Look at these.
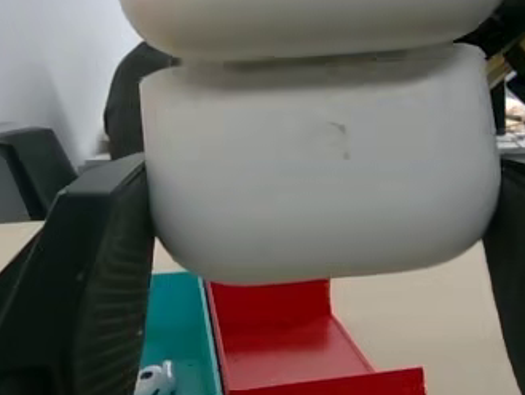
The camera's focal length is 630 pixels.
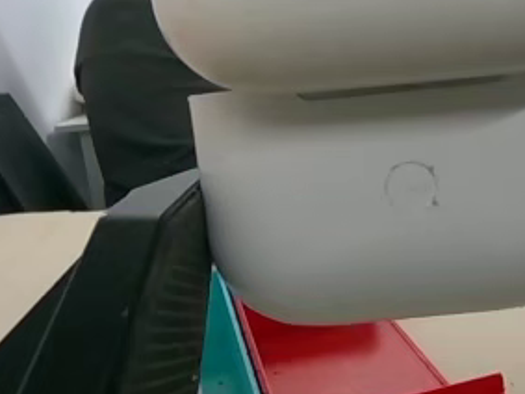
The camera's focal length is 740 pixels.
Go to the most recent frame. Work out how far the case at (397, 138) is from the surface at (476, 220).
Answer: Estimated: 1.3cm.
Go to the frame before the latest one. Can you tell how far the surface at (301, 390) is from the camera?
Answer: About 23.5cm from the camera.
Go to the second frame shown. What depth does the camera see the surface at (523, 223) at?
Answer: Estimated at 8.2cm.
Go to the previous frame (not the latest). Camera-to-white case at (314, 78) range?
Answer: Depth: 8.5cm.
